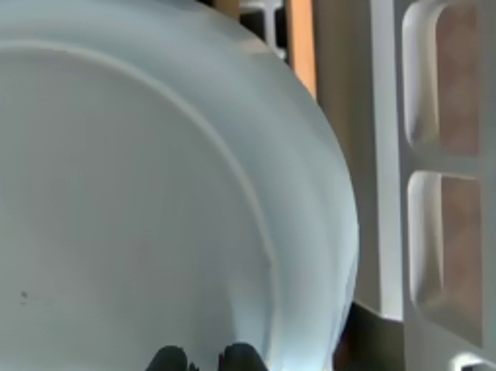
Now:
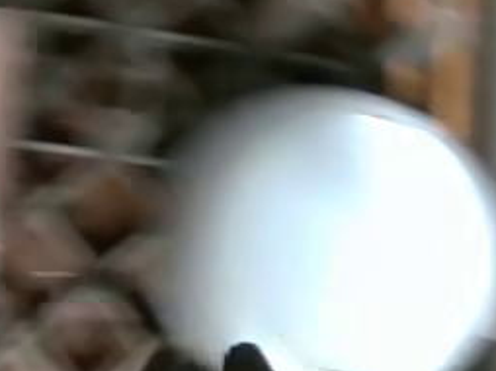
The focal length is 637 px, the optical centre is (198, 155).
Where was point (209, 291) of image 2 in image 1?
out of view
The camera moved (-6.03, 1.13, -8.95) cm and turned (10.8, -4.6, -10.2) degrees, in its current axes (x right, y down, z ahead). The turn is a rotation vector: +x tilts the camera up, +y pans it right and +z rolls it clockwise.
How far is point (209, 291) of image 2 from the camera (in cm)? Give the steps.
In image 1: out of view, so can't triangulate
Depth by eye ≈ 19.2 cm
